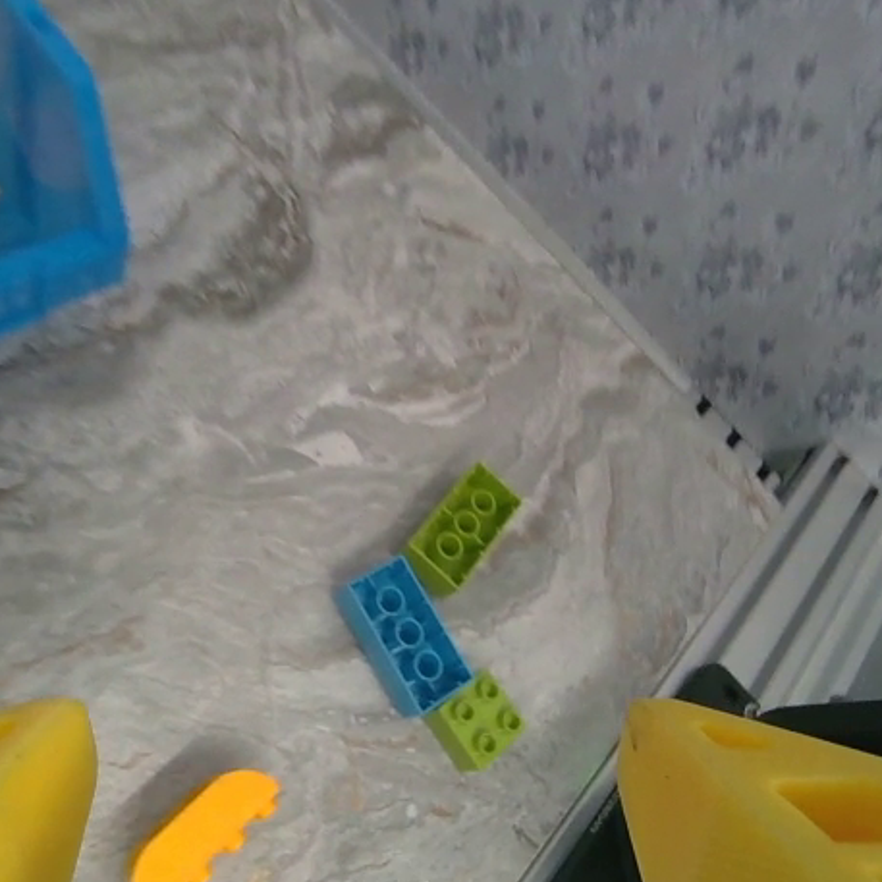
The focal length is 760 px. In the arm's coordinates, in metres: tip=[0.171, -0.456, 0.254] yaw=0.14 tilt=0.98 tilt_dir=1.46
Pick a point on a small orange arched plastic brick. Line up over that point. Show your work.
Small orange arched plastic brick: pixel (203, 871)
Spot straight below the gripper: (140, 819)
Gap right in the picture ≈ 0.020 m
Gap up in the picture ≈ -0.017 m
Picture right, in the arm's axes = (cos(yaw), sin(yaw)) = (cos(0.14), sin(0.14)) = (0.990, 0.140)
Picture up, in the arm's axes = (-sin(yaw), cos(yaw)) = (-0.140, 0.990)
Move = gap right × picture right + gap up × picture up = 0.020 × (0.990, 0.140) + (-0.017) × (-0.140, 0.990) = (0.022, -0.014) m
Goal = tip + move = (0.171, -0.456) + (0.022, -0.014) = (0.193, -0.470) m
Length of the move = √(0.022² + (-0.014)²) = 0.026 m
Lined up to begin with (within 0.02 m)? 0.026 ≥ 0.02, so no
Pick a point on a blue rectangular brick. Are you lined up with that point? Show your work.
Blue rectangular brick: pixel (408, 635)
Spot straight below the gripper: (140, 819)
Gap right in the picture ≈ 0.107 m
Gap up in the picture ≈ 0.077 m
Picture right, in the arm's axes = (cos(yaw), sin(yaw)) = (cos(0.14), sin(0.14)) = (0.990, 0.140)
Picture up, in the arm's axes = (-sin(yaw), cos(yaw)) = (-0.140, 0.990)
Move = gap right × picture right + gap up × picture up = 0.107 × (0.990, 0.140) + 0.077 × (-0.140, 0.990) = (0.095, 0.091) m
Goal = tip + move = (0.171, -0.456) + (0.095, 0.091) = (0.266, -0.365) m
Length of the move = √(0.095² + 0.091²) = 0.132 m
Lined up (within 0.02 m)? 0.132 ≥ 0.02, so no
